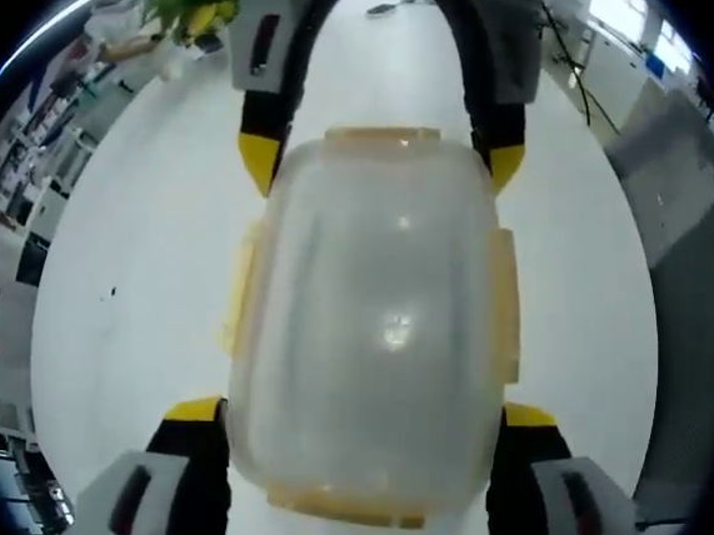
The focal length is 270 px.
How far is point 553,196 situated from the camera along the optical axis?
0.180 meters

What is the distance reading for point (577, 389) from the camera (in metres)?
0.124

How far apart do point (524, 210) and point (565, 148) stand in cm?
12.8

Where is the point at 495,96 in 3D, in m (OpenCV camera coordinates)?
(0.057, -0.072, 0.082)

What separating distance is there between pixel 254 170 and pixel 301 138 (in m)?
0.147

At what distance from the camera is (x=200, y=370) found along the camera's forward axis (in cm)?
16.9

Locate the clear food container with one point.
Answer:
(373, 335)

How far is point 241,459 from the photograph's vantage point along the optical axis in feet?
0.295

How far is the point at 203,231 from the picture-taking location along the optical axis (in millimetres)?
215

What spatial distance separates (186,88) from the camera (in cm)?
39.6

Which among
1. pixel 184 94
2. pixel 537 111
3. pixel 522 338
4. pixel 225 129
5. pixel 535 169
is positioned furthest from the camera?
pixel 184 94

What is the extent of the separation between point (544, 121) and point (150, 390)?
500 millimetres

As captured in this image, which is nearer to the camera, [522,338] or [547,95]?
[522,338]

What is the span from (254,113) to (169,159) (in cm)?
30.7

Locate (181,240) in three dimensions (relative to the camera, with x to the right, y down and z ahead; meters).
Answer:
(-0.172, -0.028, 0.218)

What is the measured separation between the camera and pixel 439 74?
261 millimetres

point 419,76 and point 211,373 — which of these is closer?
point 211,373

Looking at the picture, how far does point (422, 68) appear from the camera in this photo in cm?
27.0
